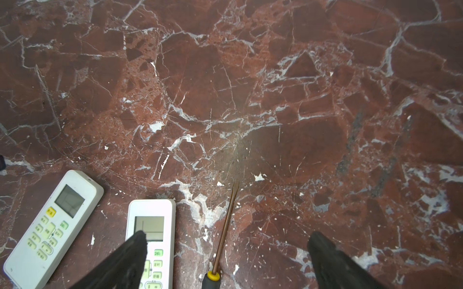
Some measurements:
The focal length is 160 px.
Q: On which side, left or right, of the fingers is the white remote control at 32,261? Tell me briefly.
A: For alignment with the white remote control at 32,261, the direction of travel is left.
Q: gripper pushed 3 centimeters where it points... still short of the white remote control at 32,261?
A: yes
